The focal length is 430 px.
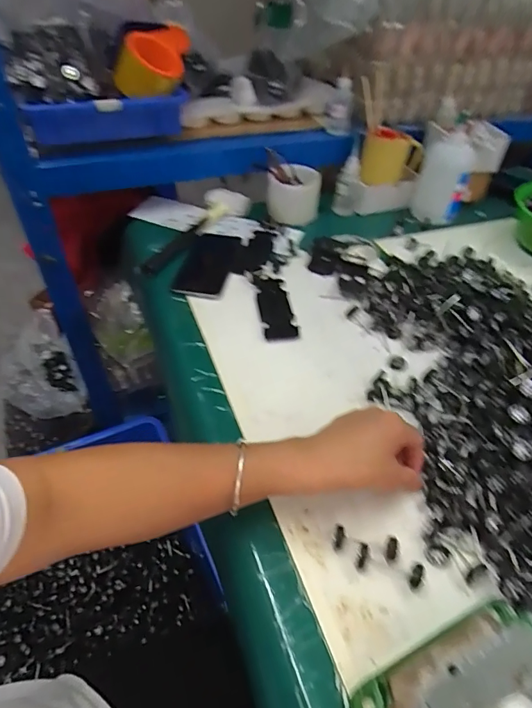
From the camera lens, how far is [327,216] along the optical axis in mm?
819

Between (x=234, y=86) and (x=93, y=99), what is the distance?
0.281 meters

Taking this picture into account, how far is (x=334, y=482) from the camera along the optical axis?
0.352 meters

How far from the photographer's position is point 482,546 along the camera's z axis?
0.371 meters

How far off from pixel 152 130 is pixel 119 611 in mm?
923

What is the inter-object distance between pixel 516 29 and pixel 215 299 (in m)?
0.783

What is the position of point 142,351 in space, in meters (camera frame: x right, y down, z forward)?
(-0.277, -0.005, 0.960)

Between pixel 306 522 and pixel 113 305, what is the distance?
0.657 metres

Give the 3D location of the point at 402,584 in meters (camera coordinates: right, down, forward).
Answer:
(0.112, 0.190, 0.351)

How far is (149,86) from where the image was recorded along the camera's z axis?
65.9cm

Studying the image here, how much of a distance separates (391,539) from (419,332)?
11.62 inches

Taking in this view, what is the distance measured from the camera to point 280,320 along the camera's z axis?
569mm

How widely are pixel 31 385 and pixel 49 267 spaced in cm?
47.4

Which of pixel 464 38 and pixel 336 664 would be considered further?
pixel 464 38

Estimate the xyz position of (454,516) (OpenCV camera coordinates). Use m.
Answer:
(0.172, 0.148, 0.390)

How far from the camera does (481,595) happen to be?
346mm

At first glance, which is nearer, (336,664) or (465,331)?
(336,664)

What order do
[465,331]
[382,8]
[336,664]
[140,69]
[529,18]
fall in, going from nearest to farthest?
1. [336,664]
2. [465,331]
3. [140,69]
4. [382,8]
5. [529,18]

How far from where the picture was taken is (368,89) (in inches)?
29.54

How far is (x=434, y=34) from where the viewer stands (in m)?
0.752

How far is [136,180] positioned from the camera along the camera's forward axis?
2.350 feet

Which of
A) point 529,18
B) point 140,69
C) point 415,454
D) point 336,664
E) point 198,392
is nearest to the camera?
point 336,664

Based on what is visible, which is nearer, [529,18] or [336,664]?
[336,664]
